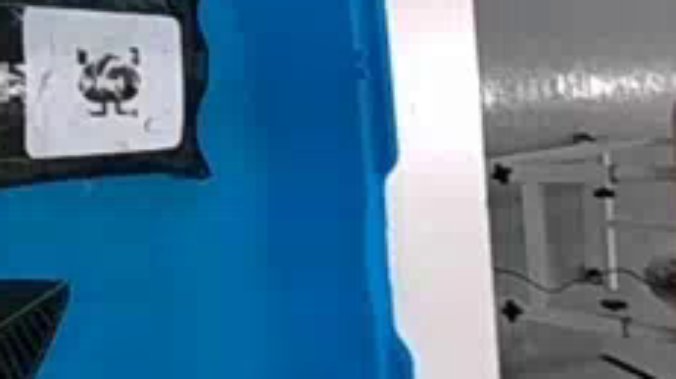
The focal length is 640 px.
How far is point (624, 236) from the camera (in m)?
2.416
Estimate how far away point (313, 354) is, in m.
0.316
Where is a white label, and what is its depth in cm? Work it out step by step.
Location: (107, 80)
Edges: (27, 83), (183, 83)
Size in the image = 183 - 27 = 156 px
Actual size ≈ 6.6 cm
Depth = focal length * actual size / size in the image = 640 * 6.6 / 156 = 27.1 cm
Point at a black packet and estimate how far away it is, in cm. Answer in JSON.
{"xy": [36, 80], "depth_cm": 23.6}
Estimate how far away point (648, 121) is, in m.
2.624
